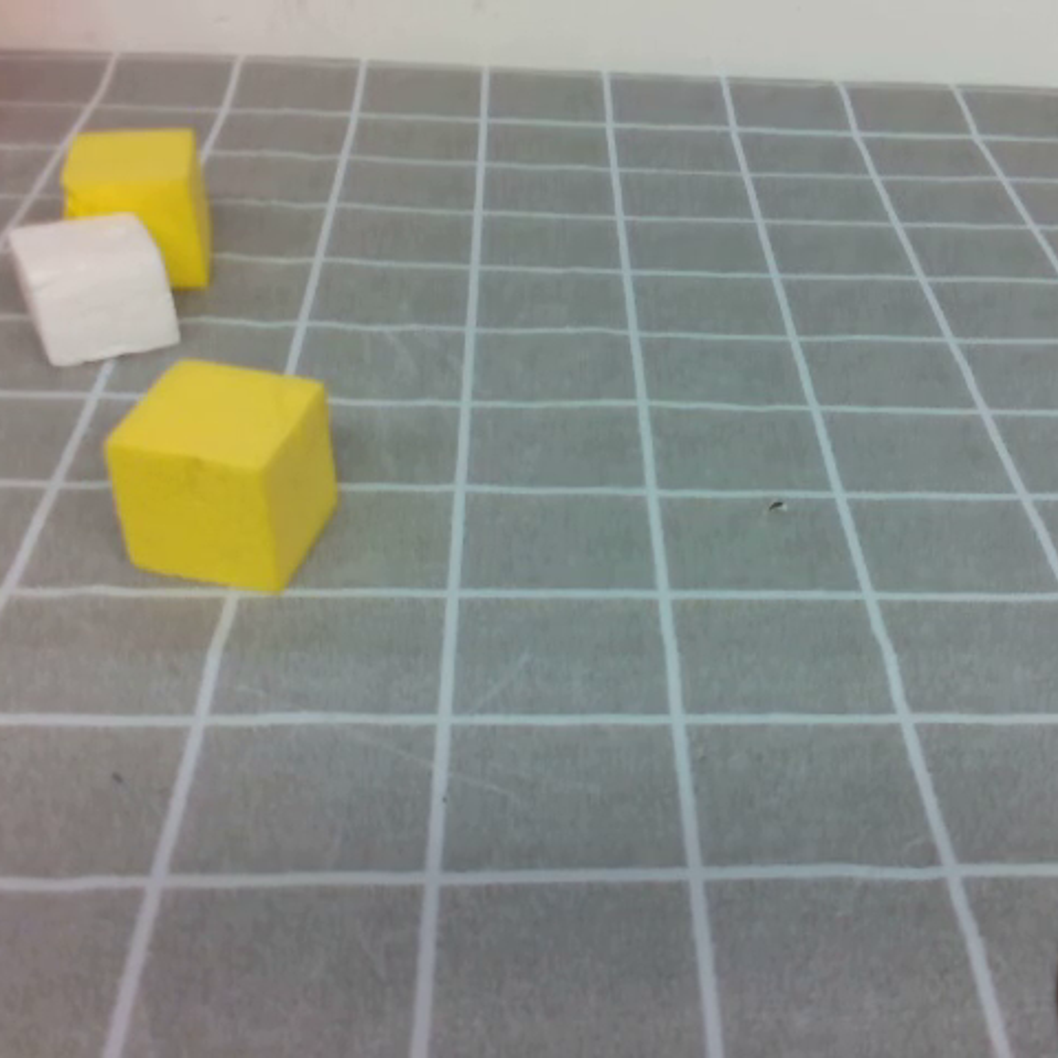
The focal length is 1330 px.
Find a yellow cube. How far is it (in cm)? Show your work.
Pixel: (223, 457)
Endpoints: (106, 455), (336, 493)
Size in pixels = sqrt((336 - 106)^2 + (493 - 455)^2) = 233 px
Real size ≈ 5.4 cm
Depth = focal length * real size / size in pixels = 1330 * 5.4 / 233 = 30.8 cm
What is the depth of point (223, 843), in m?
0.250
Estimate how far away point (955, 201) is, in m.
0.486
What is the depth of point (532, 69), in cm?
55.7
